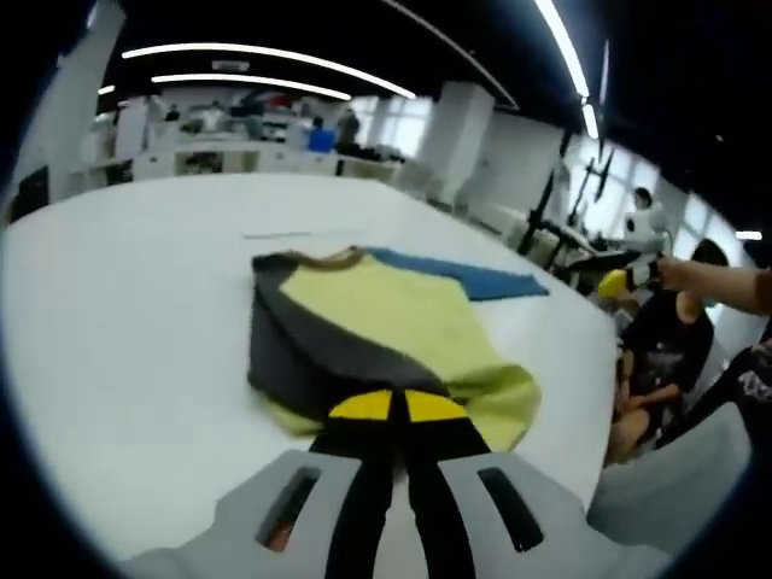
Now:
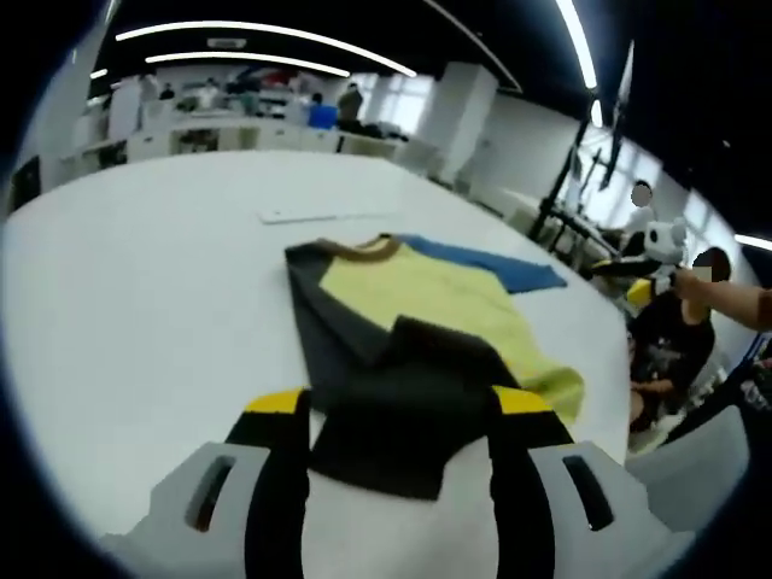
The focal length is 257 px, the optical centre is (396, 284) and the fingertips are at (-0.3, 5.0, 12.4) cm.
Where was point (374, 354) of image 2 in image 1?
[314, 349]
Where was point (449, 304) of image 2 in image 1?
[405, 308]
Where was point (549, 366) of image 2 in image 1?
[490, 365]
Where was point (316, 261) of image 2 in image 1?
[280, 268]
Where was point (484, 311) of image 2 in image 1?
[436, 315]
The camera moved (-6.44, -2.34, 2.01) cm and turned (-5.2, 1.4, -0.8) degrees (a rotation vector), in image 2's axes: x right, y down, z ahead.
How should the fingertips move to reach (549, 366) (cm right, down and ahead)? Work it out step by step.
In image 1: (490, 365)
Lens distortion: too large to triangulate
Estimated depth ≈ 20.2 cm
Right of the camera ≈ 14.4 cm
Down from the camera ≈ 7.7 cm
Offset = (right, down, depth) − fingertips = (14.4, 7.7, 20.2) − (-0.3, 5.0, 12.4) = (14.7, 2.7, 7.8) cm
Between the fingers? no
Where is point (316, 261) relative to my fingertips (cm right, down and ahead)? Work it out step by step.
In image 1: (280, 268)
Lens distortion: too large to triangulate
Estimated depth ≈ 28.6 cm
Right of the camera ≈ -9.2 cm
Down from the camera ≈ -2.7 cm
Offset = (right, down, depth) − fingertips = (-9.2, -2.7, 28.6) − (-0.3, 5.0, 12.4) = (-8.9, -7.7, 16.2) cm
Between the fingers? no
